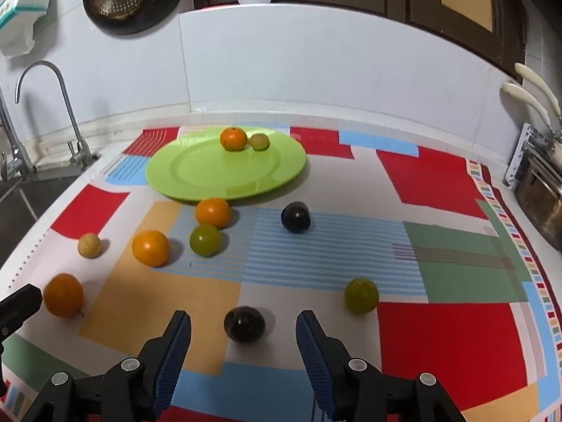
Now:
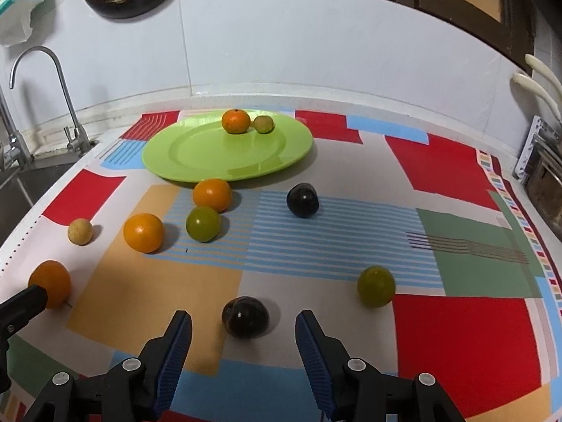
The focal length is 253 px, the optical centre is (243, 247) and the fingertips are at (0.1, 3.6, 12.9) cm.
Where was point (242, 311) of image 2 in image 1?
[242, 319]
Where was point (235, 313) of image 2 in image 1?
[236, 321]
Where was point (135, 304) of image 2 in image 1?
[144, 313]
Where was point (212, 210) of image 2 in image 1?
[213, 227]
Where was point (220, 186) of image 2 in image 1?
[220, 205]
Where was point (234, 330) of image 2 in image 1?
[235, 335]
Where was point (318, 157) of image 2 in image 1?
[311, 174]
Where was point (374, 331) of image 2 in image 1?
[364, 336]
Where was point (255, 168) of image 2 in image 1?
[252, 187]
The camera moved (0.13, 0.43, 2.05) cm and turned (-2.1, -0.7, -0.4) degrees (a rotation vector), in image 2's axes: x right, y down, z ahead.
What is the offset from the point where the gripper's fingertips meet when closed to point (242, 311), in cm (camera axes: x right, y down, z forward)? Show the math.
In image 1: (242, 319)
Lens distortion: small
Corrected for the turn = (242, 319) rotated by (2.1, 0.7, 0.4) degrees = (245, 309)
Shift in x = 245 - 242 = 3 px, too small to triangulate
Estimated depth: about 13.4 cm
Right of the camera = (x - centre x) * depth / focal length = (242 - 243) * 13.4 / 253 = -0.1 cm
Down from the camera = (y - centre y) * depth / focal length = (311 - 247) * 13.4 / 253 = 3.4 cm
Offset = (right, down, depth) - fingertips = (-0.1, 3.4, 13.4) - (0.1, 3.6, 12.9) = (-0.2, -0.2, 0.5) cm
Is that point where the fingertips would close? maybe
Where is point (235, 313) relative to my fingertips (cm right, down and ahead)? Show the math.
In image 1: (236, 321)
Lens distortion: small
Corrected for the turn = (236, 321) rotated by (2.1, 0.7, 0.4) degrees = (239, 311)
Shift in x = 239 - 235 = 4 px, too small to triangulate
Estimated depth: about 13.5 cm
Right of the camera = (x - centre x) * depth / focal length = (235 - 243) * 13.5 / 253 = -0.4 cm
Down from the camera = (y - centre y) * depth / focal length = (313 - 247) * 13.5 / 253 = 3.5 cm
Offset = (right, down, depth) - fingertips = (-0.4, 3.5, 13.5) - (0.1, 3.6, 12.9) = (-0.5, -0.1, 0.6) cm
Is that point where the fingertips would close? maybe
